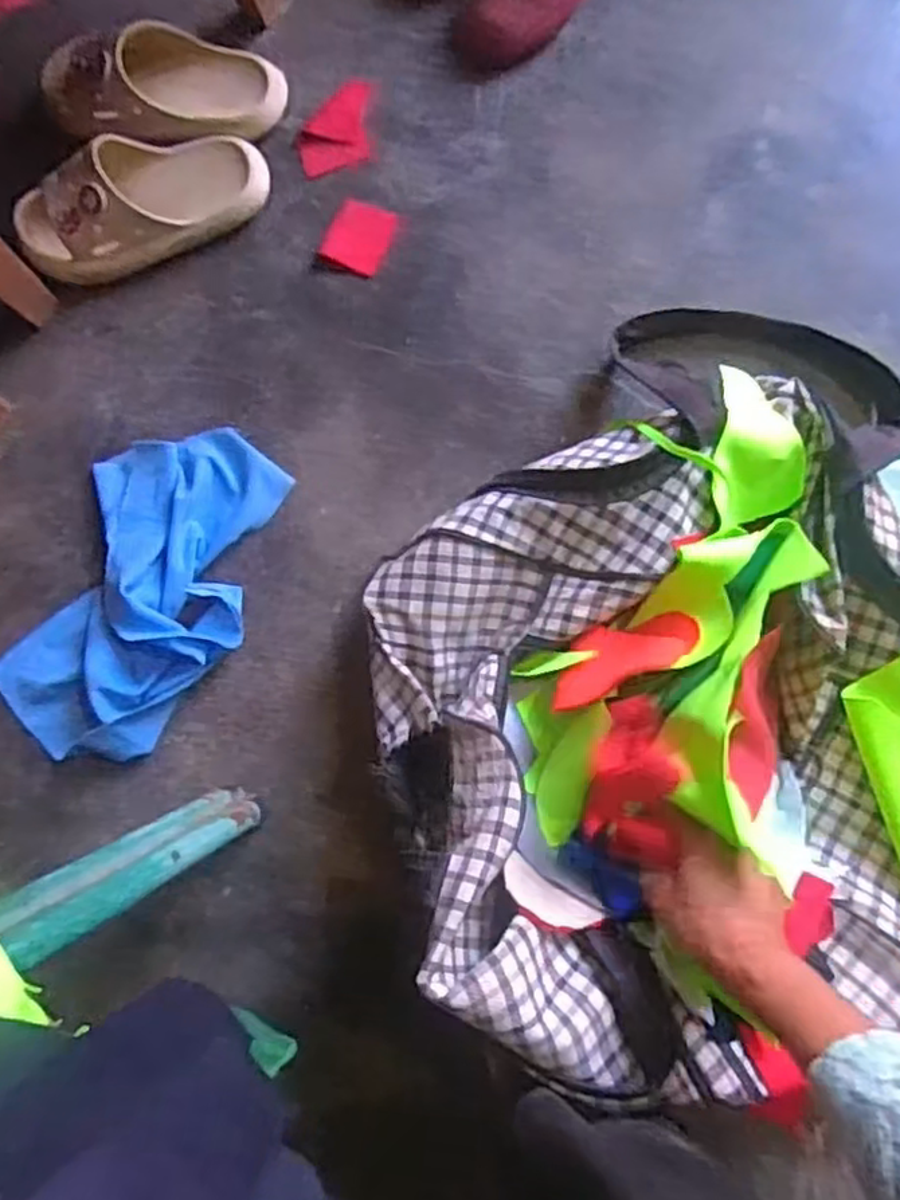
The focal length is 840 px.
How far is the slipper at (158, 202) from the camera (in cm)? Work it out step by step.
Edge pixels: (19, 247), (260, 151)
Physical span parallel to the image plane: about 21.9 cm
Span in pixels = sqrt((260 - 19)^2 + (247 - 151)^2) = 259 px
Distance = focal length * physical span / span in pixels = 840 * 21.9 / 259 = 71.0 cm
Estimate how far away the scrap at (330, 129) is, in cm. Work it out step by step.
Edge pixels: (345, 83), (344, 168)
Physical span parallel to the image plane: about 7.5 cm
Span in pixels = sqrt((345 - 344)^2 + (168 - 83)^2) = 85 px
Distance = focal length * physical span / span in pixels = 840 * 7.5 / 85 = 74.1 cm
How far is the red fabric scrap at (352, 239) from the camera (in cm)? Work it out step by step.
Edge pixels: (371, 203), (344, 271)
Physical span parallel to the image plane: about 6.2 cm
Span in pixels = sqrt((371 - 344)^2 + (271 - 203)^2) = 73 px
Distance = focal length * physical span / span in pixels = 840 * 6.2 / 73 = 71.3 cm
